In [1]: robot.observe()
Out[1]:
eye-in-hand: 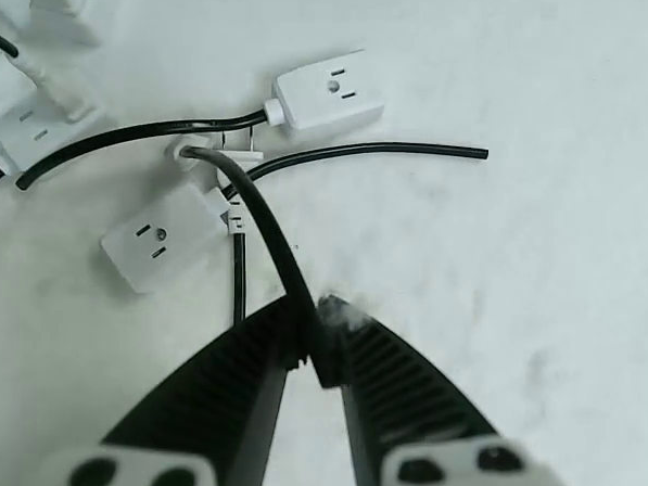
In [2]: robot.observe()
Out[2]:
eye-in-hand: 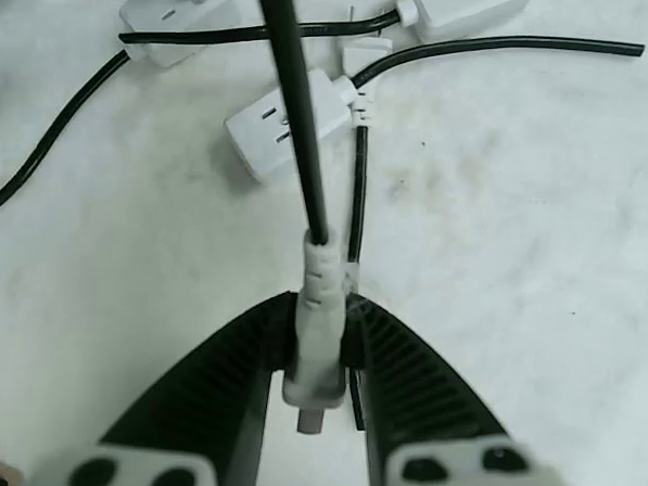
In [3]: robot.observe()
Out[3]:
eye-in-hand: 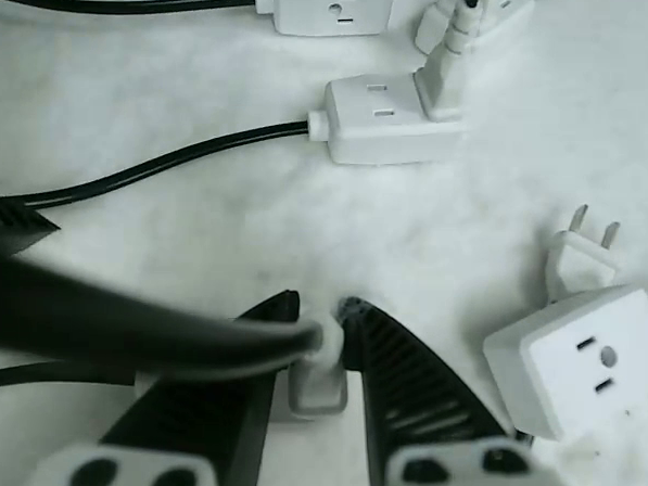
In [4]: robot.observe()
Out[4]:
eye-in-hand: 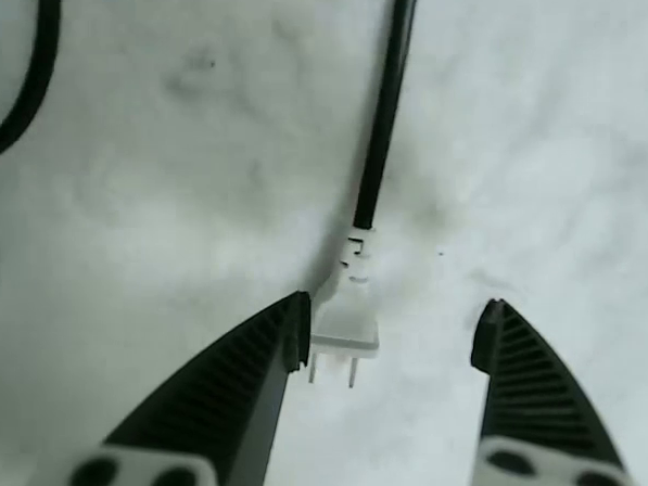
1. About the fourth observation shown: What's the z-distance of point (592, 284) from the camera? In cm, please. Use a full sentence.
The image puts point (592, 284) at a depth of 14.5 cm.
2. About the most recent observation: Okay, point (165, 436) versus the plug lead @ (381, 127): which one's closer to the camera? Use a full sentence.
Comparing point (165, 436) with the plug lead @ (381, 127), the nearer to the camera is point (165, 436).
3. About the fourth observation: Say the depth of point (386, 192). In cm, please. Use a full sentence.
The depth at point (386, 192) is 13.5 cm.
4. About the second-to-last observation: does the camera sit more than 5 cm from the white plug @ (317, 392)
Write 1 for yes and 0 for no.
1
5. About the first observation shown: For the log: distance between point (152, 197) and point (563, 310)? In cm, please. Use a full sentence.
The distance from point (152, 197) to point (563, 310) is 19.9 cm.
